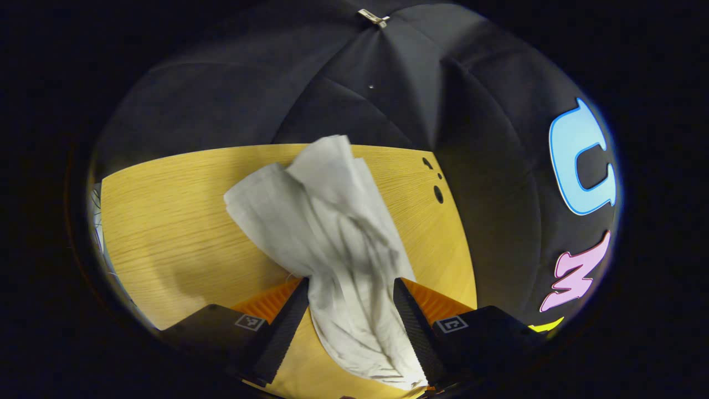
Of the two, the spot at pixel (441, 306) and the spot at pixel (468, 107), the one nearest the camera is the spot at pixel (441, 306).
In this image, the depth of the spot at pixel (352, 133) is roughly 536 millimetres.
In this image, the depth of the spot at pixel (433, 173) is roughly 473 millimetres.
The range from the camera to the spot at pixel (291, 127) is 477 millimetres.
